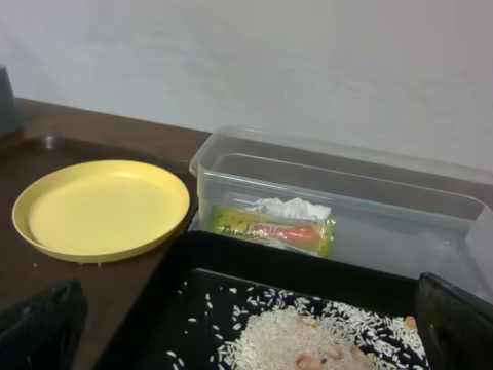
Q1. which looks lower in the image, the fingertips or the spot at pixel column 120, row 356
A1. The spot at pixel column 120, row 356.

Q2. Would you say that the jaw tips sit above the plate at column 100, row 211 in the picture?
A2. No.

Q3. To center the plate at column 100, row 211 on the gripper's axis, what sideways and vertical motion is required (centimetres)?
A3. Left 16.7 cm and down 11.8 cm.

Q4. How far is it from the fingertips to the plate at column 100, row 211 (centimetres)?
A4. 33.4 cm.

